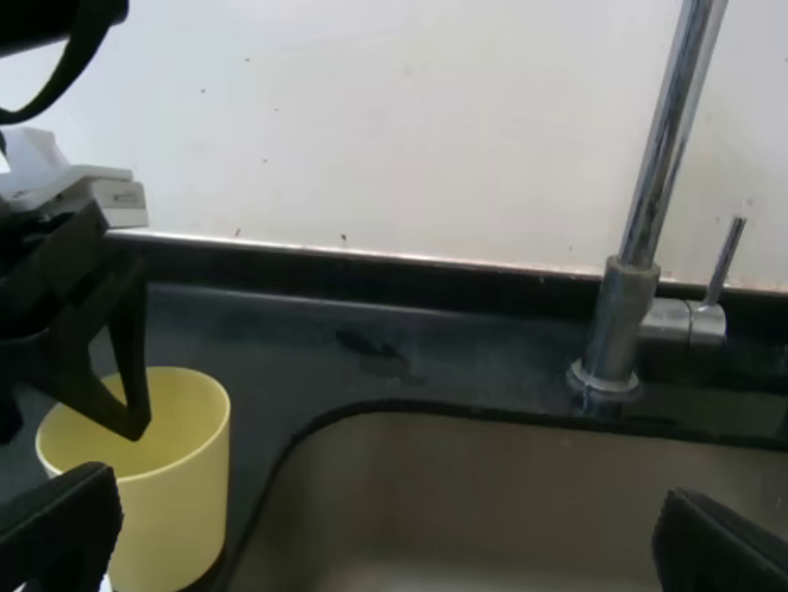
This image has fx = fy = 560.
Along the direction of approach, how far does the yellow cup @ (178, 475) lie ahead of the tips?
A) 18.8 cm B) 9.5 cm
B
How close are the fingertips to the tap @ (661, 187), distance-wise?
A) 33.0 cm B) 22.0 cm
A
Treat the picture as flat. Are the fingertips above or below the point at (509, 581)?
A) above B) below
A
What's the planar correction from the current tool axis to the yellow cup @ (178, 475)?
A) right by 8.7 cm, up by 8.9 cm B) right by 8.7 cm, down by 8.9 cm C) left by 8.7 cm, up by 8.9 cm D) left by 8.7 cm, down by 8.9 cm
D
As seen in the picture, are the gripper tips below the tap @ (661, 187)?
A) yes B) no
A
